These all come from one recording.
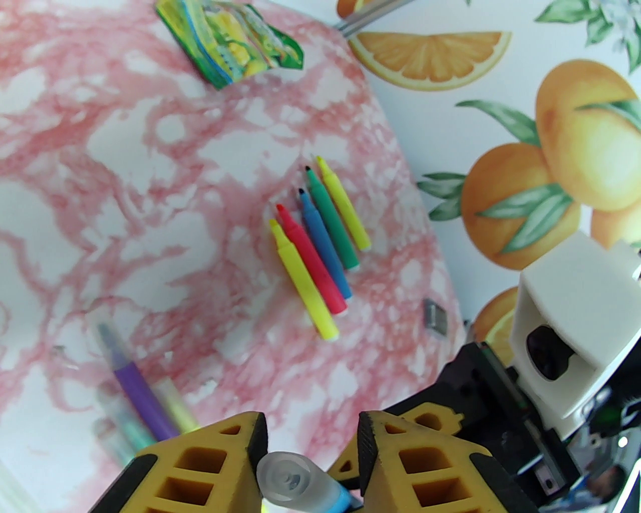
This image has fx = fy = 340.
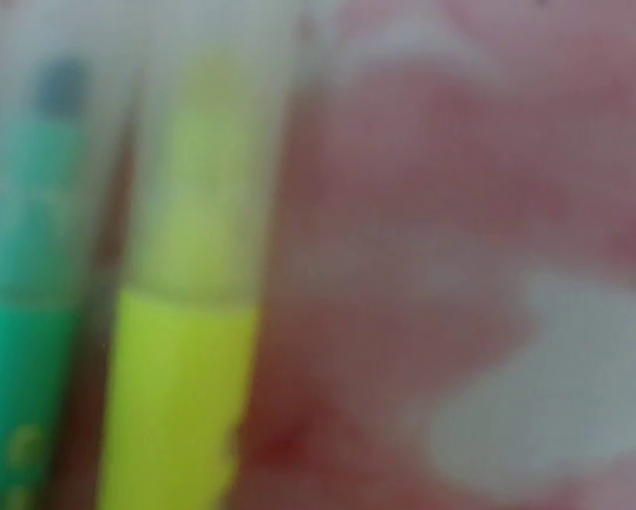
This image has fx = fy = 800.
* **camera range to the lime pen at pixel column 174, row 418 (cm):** 8
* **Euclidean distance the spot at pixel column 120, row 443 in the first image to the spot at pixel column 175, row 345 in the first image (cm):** 8
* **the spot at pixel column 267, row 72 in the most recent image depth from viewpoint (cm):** 8
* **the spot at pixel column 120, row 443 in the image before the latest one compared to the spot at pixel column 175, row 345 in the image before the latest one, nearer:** spot at pixel column 120, row 443 in the image before the latest one
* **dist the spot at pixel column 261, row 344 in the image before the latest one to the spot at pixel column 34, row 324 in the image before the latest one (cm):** 17
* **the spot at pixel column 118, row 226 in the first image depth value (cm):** 19
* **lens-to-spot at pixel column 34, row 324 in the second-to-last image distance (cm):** 13
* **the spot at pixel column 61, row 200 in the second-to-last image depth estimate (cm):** 16
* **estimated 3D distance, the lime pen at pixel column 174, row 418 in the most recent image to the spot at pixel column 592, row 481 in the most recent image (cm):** 6
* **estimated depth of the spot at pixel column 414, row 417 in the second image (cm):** 9
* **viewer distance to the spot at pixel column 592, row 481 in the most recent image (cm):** 10
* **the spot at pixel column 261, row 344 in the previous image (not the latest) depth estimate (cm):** 26
